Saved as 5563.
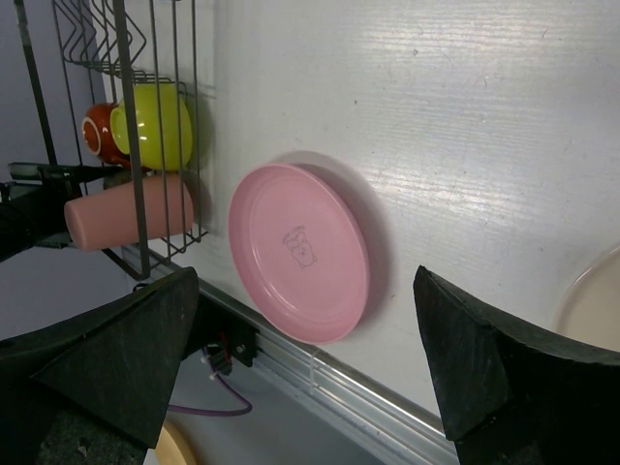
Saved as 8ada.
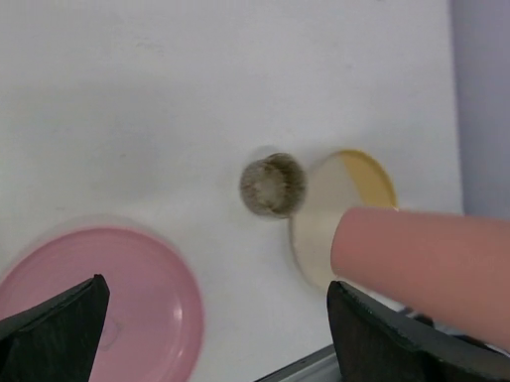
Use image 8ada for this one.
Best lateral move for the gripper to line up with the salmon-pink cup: right.
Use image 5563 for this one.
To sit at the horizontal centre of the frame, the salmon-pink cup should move right.
